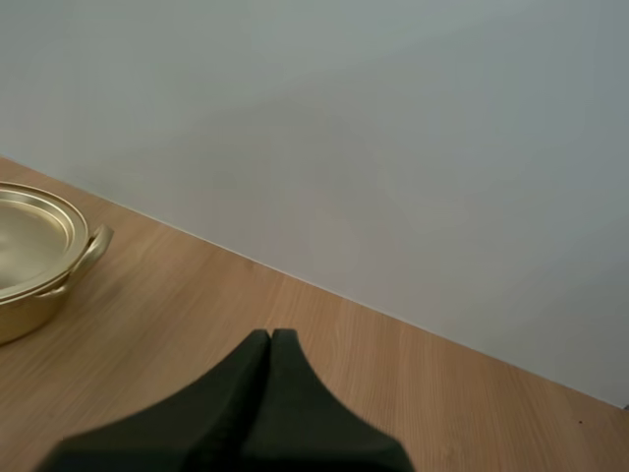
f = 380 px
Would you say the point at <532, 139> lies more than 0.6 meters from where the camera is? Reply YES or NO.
NO.
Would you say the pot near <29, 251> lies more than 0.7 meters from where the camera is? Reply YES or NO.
NO.
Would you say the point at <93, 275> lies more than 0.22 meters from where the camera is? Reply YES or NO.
YES.
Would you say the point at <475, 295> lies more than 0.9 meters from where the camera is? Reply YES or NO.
NO.
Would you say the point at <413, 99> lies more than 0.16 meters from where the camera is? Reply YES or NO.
YES.
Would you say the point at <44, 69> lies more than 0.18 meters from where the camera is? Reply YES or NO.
YES.
